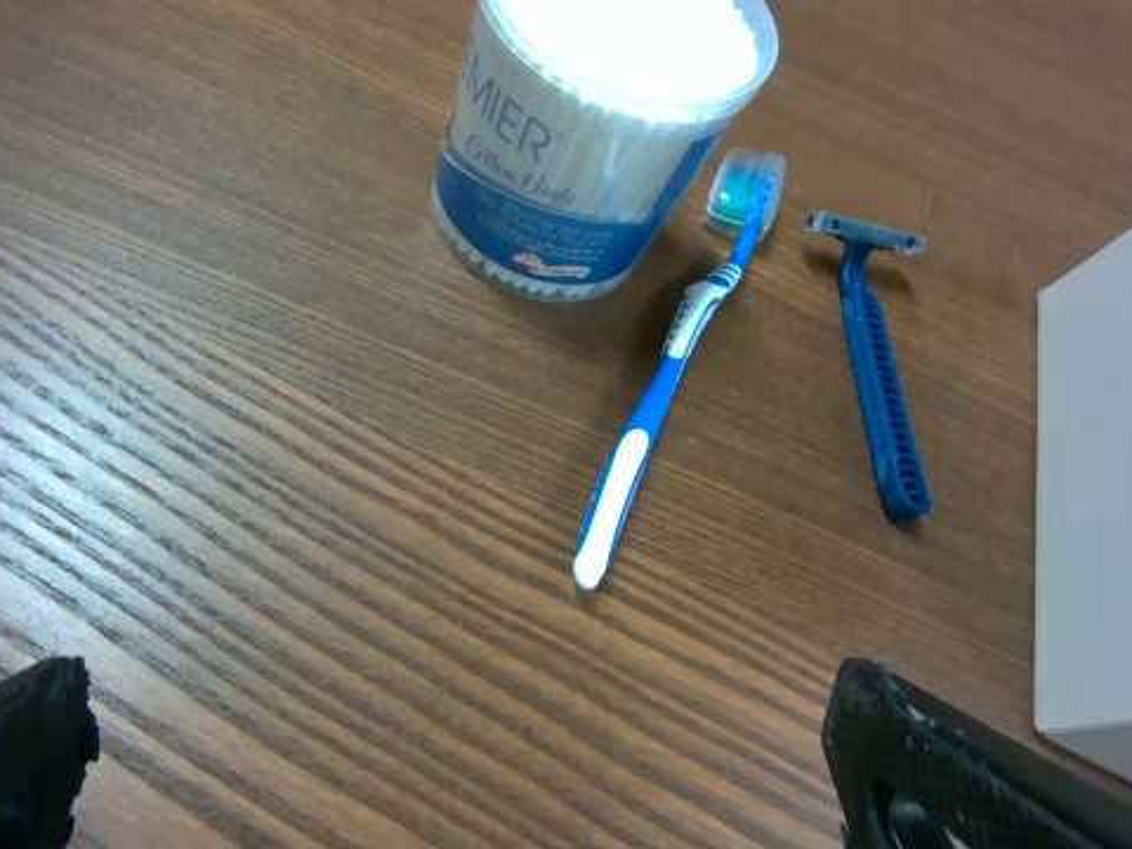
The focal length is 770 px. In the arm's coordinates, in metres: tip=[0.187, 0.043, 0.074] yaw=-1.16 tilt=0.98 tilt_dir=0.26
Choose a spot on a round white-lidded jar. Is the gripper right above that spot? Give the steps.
Round white-lidded jar: at (607, 86)
Spot straight below the gripper: (371, 763)
Gap right in the picture ≈ 0.038 m
Gap up in the picture ≈ 0.145 m
Picture right, in the arm's axes = (cos(yaw), sin(yaw)) = (cos(-1.16), sin(-1.16)) = (0.399, -0.917)
Picture up, in the arm's axes = (-sin(yaw), cos(yaw)) = (0.917, 0.399)
Move = gap right × picture right + gap up × picture up = 0.038 × (0.399, -0.917) + 0.145 × (0.917, 0.399) = (0.148, 0.023) m
New position = tip + move = (0.187, 0.043) + (0.148, 0.023) = (0.335, 0.066) m
Distance to move = √(0.148² + 0.023²) = 0.150 m
Lined up (within 0.02 m)? 0.150 ≥ 0.02, so no
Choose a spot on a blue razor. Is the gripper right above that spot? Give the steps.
Blue razor: at (869, 237)
Spot straight below the gripper: (371, 763)
Gap right in the picture ≈ 0.164 m
Gap up in the picture ≈ 0.175 m
Picture right, in the arm's axes = (cos(yaw), sin(yaw)) = (cos(-1.16), sin(-1.16)) = (0.399, -0.917)
Picture up, in the arm's axes = (-sin(yaw), cos(yaw)) = (0.917, 0.399)
Move = gap right × picture right + gap up × picture up = 0.164 × (0.399, -0.917) + 0.175 × (0.917, 0.399) = (0.226, -0.081) m
New position = tip + move = (0.187, 0.043) + (0.226, -0.081) = (0.413, -0.038) m
Distance to move = √(0.226² + (-0.081)²) = 0.240 m
Lined up (within 0.02 m)? 0.240 ≥ 0.02, so no
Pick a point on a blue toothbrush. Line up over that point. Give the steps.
Blue toothbrush: at (748, 180)
Spot straight below the gripper: (371, 763)
Gap right in the picture ≈ 0.124 m
Gap up in the picture ≈ 0.200 m
Picture right, in the arm's axes = (cos(yaw), sin(yaw)) = (cos(-1.16), sin(-1.16)) = (0.399, -0.917)
Picture up, in the arm's axes = (-sin(yaw), cos(yaw)) = (0.917, 0.399)
Move = gap right × picture right + gap up × picture up = 0.124 × (0.399, -0.917) + 0.200 × (0.917, 0.399) = (0.233, -0.034) m
New position = tip + move = (0.187, 0.043) + (0.233, -0.034) = (0.420, 0.009) m
Distance to move = √(0.233² + (-0.034)²) = 0.235 m
Lined up before moving (within 0.02 m)? 0.235 ≥ 0.02, so no
